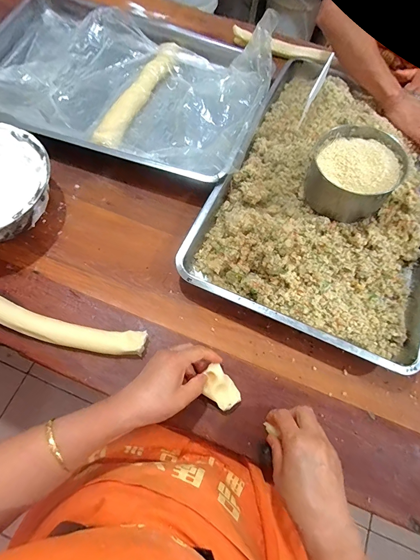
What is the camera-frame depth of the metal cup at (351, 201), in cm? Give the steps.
Edges: (306, 173), (407, 173)
Physical size parallel to the image plane ≈ 16.9 cm
Apparent size = 407 - 306 = 101 px
Focal length ≈ 300 px
Depth = focal length * physical size / apparent size = 300 * 16.9 / 101 = 50.2 cm
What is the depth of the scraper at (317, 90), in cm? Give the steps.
Edges: (334, 55), (297, 124)
Physical size parallel to the image plane ≈ 13.9 cm
Apparent size = sqrt((334 - 297)^2 + (124 - 55)^2) = 78 px
Depth = focal length * physical size / apparent size = 300 * 13.9 / 78 = 53.5 cm
